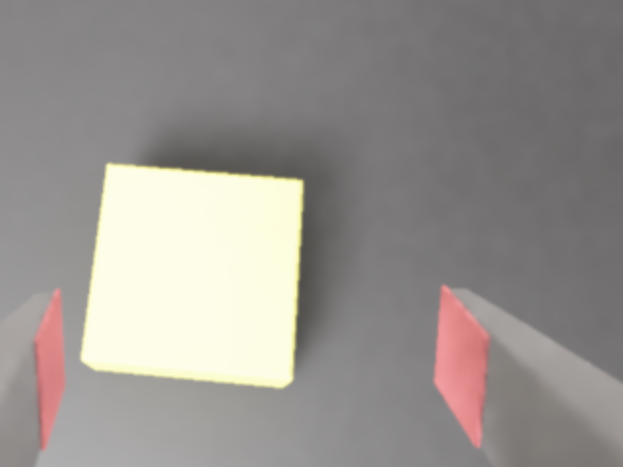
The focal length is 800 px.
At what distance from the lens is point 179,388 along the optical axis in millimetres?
243

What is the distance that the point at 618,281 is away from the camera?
270mm

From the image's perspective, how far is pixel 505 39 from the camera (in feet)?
0.943

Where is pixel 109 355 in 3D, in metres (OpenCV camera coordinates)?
(-0.055, 0.034, 0.214)

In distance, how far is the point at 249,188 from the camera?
9.11 inches

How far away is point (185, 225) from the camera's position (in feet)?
0.742

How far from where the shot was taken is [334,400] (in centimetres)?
24.9

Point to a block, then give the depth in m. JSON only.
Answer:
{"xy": [196, 276], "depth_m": 0.223}

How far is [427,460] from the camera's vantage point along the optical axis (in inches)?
9.75

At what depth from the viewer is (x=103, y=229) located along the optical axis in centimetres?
22.3
